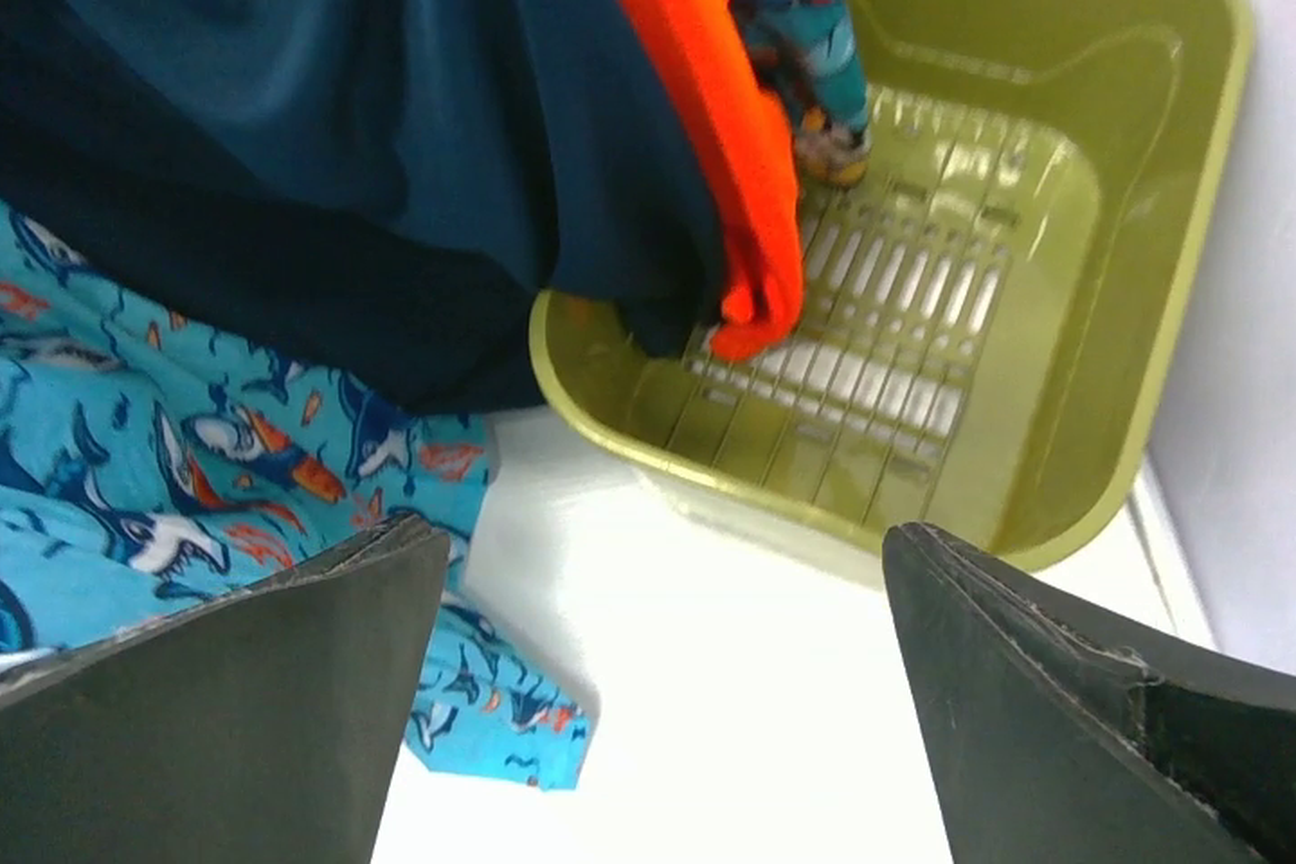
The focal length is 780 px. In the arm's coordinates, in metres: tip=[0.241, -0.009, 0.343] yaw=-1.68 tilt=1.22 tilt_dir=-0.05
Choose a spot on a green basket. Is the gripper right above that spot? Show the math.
Green basket: at (947, 405)
Spot straight below the gripper: (755, 649)
Gap right in the picture ≈ 0.127 m
Gap up in the picture ≈ 0.148 m
Picture right, in the arm's axes = (cos(yaw), sin(yaw)) = (cos(-1.68), sin(-1.68)) = (-0.109, -0.994)
Picture up, in the arm's axes = (-sin(yaw), cos(yaw)) = (0.994, -0.109)
Move = gap right × picture right + gap up × picture up = 0.127 × (-0.109, -0.994) + 0.148 × (0.994, -0.109) = (0.133, -0.142) m
Target = tip + move = (0.241, -0.009) + (0.133, -0.142) = (0.374, -0.151) m
Length of the move = √(0.133² + (-0.142)²) = 0.195 m
Lined up (within 0.02 m)? 0.195 ≥ 0.02, so no
